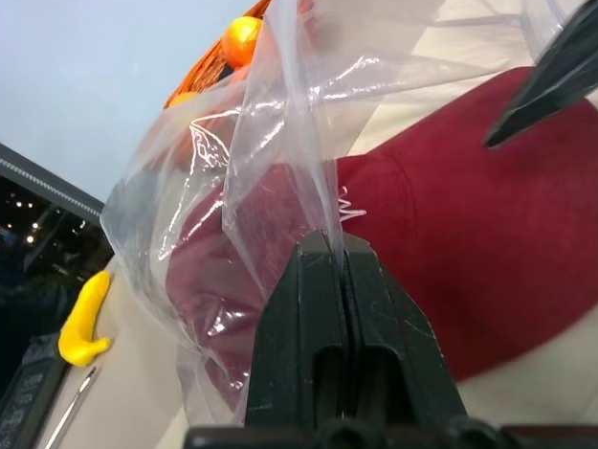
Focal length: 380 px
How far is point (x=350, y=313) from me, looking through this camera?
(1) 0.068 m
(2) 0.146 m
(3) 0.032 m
1

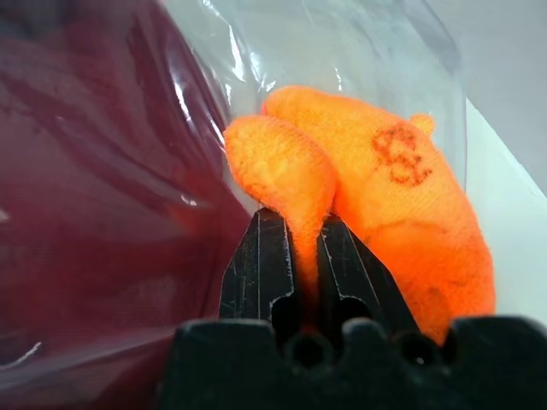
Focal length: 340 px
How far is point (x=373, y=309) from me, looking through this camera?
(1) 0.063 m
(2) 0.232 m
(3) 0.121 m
1

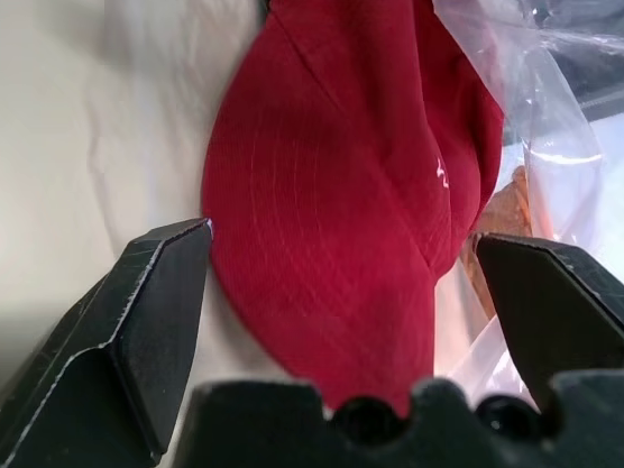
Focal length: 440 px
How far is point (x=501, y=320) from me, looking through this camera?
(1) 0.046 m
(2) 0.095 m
2

